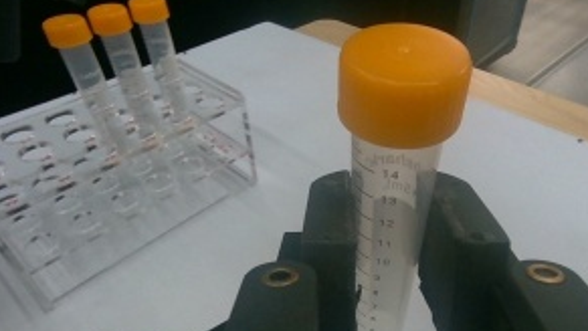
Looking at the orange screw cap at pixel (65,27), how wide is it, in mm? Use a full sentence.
The real width of the orange screw cap at pixel (65,27) is roughly 20 millimetres.
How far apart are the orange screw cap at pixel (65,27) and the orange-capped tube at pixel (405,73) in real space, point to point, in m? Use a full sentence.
Going straight from the orange screw cap at pixel (65,27) to the orange-capped tube at pixel (405,73) covers 0.253 metres.
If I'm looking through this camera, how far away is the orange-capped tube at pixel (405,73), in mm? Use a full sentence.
From where the picture was taken, the orange-capped tube at pixel (405,73) is about 56 millimetres away.
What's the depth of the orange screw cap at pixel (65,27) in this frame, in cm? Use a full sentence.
The range from the camera to the orange screw cap at pixel (65,27) is 23.3 centimetres.
